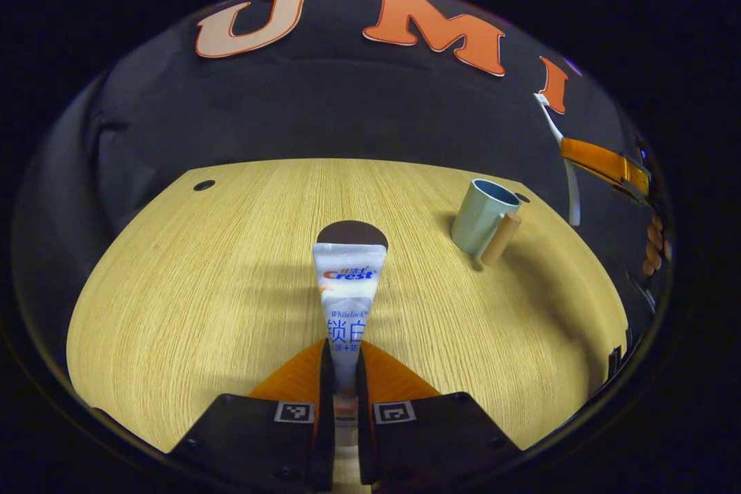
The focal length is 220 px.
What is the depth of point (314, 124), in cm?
45.3
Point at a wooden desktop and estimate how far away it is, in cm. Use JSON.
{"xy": [212, 274], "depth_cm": 24.6}
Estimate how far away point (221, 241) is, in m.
0.29
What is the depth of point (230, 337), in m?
0.19
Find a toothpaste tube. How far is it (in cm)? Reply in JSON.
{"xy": [348, 296], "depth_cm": 13.6}
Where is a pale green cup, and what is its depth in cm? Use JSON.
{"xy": [482, 214], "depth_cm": 25.0}
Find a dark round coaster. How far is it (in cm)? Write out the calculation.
Position in the image: (353, 232)
Edge pixels: (321, 230), (384, 234)
Size in pixels = √((384 - 321)² + (234 - 230)²) = 63 px
Actual size ≈ 9.2 cm
Depth = focal length × actual size / size in pixels = 220 × 9.2 / 63 = 32.1 cm
